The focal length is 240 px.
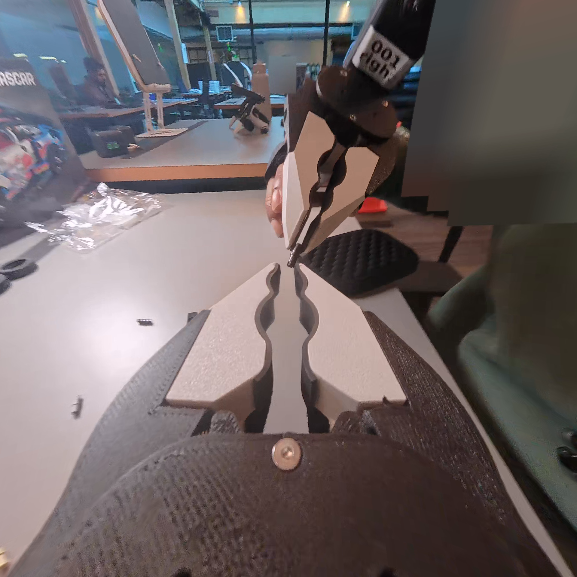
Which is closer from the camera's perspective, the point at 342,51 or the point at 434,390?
the point at 434,390

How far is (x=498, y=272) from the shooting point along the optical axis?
0.794ft

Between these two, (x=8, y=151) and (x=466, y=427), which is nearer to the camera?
(x=466, y=427)

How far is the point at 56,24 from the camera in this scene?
349.9cm

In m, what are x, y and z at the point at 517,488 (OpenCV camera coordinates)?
(0.157, 0.137, 0.167)

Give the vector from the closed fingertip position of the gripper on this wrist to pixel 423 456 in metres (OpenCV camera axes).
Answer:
(0.030, 0.051, -0.099)

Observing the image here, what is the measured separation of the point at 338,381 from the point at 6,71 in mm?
707

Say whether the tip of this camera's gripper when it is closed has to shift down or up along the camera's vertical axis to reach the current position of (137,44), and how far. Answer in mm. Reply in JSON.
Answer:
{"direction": "up", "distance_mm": 892}

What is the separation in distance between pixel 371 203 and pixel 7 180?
222.5 centimetres

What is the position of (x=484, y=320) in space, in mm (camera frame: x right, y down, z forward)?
(227, 37, 280)

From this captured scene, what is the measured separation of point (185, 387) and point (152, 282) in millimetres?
340

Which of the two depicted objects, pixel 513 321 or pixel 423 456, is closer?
pixel 423 456

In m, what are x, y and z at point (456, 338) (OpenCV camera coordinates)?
(0.204, 0.061, 0.293)

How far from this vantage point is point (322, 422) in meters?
0.203

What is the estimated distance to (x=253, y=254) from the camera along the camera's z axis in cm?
40.7

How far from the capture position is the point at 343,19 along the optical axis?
186.78 inches

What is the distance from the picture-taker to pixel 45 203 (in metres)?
0.486

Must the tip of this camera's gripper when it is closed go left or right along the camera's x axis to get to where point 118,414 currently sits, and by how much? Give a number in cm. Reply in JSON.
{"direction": "left", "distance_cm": 4.2}

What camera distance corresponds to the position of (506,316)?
223 mm

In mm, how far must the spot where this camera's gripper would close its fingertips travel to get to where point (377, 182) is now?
96

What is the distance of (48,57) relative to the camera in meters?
3.365

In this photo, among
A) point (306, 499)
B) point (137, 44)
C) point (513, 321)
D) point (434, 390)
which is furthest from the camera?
point (137, 44)

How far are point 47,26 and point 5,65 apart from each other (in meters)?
5.376

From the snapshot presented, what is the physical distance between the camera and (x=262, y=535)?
0.132 feet

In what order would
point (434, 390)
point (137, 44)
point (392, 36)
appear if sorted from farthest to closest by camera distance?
1. point (137, 44)
2. point (392, 36)
3. point (434, 390)

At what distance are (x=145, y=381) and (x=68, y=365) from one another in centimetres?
26.9

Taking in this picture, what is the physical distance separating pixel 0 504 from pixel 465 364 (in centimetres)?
40.7
